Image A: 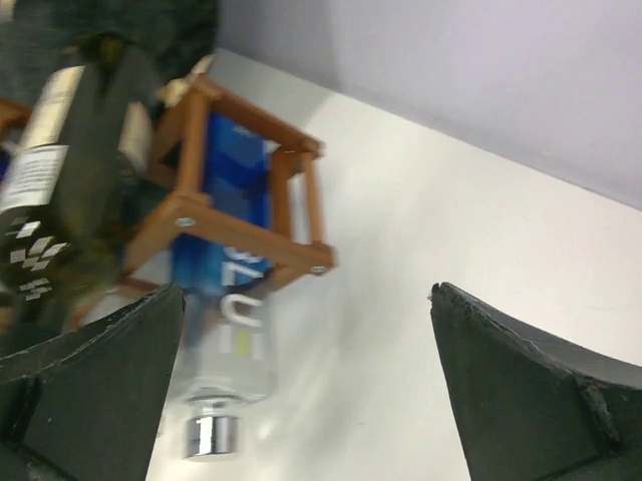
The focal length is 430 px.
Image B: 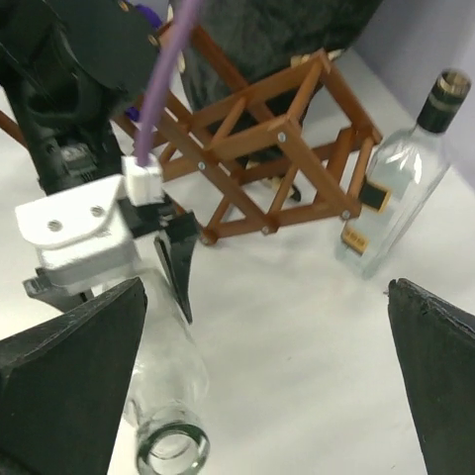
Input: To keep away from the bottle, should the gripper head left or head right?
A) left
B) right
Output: A
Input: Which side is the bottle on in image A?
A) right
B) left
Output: B
